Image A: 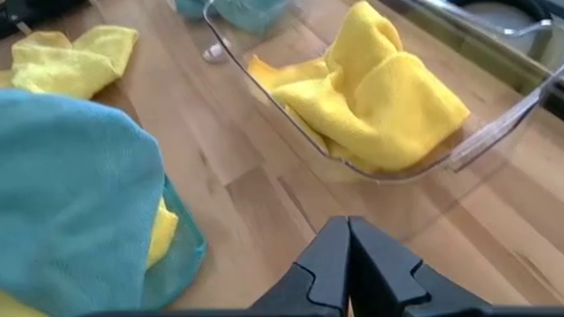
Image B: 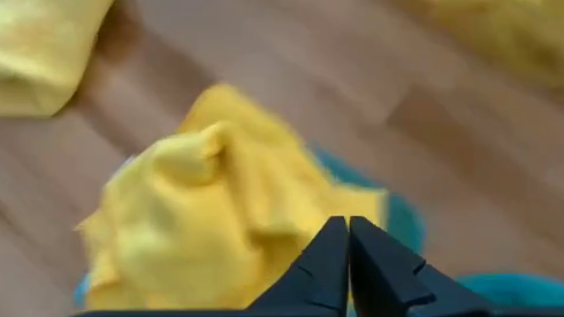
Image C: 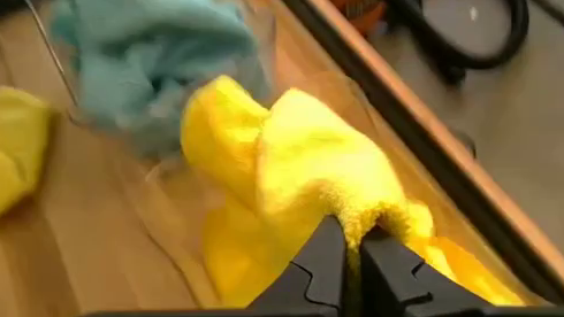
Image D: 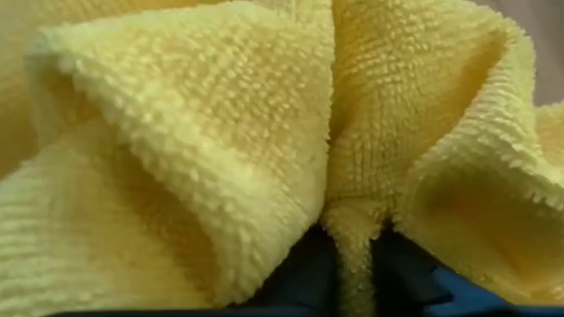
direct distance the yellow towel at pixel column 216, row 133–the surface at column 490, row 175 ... 0.055 metres
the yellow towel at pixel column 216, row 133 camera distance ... 0.072 metres
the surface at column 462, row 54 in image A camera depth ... 0.378 metres
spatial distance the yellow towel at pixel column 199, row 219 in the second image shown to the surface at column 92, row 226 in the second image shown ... 0.110 metres
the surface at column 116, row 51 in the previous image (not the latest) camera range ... 0.316 metres
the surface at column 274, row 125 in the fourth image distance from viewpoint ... 0.078 metres
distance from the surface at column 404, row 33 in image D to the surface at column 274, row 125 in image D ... 0.039 metres
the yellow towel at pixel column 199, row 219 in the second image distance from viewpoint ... 0.195 metres
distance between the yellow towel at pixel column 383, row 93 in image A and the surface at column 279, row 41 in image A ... 0.220 metres
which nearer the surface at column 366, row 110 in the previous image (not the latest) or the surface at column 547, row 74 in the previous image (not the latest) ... the surface at column 366, row 110 in the previous image (not the latest)
